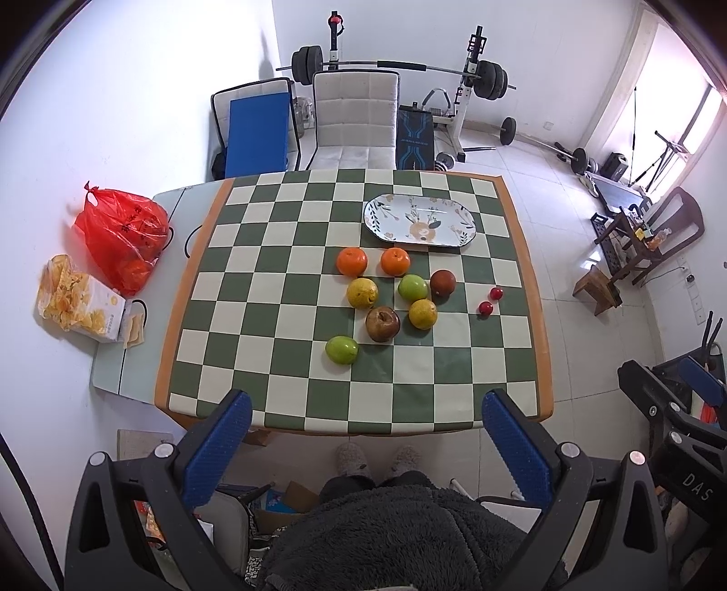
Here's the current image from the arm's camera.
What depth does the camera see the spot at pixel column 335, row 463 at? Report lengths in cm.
That's 105 cm.
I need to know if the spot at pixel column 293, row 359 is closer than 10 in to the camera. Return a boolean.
False
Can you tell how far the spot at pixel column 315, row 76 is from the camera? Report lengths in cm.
Around 90 cm.
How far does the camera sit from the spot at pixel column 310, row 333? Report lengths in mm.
That's 542 mm.
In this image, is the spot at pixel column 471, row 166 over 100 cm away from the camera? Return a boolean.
True
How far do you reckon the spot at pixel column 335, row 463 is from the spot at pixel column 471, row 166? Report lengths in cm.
I get 213 cm.
